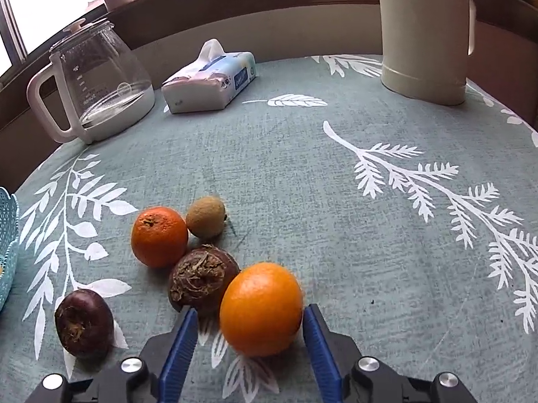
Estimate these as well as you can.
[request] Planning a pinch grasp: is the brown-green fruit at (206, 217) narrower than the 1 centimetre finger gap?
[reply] no
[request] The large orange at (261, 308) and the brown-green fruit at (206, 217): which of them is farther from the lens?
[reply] Given the large orange at (261, 308) and the brown-green fruit at (206, 217), the farther one from the lens is the brown-green fruit.
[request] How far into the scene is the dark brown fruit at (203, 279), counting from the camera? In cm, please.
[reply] The estimated depth of the dark brown fruit at (203, 279) from the camera is 14.0 centimetres.
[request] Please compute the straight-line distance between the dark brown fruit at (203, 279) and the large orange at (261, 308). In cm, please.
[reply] Straight-line distance, the dark brown fruit at (203, 279) to the large orange at (261, 308): 4.3 centimetres.
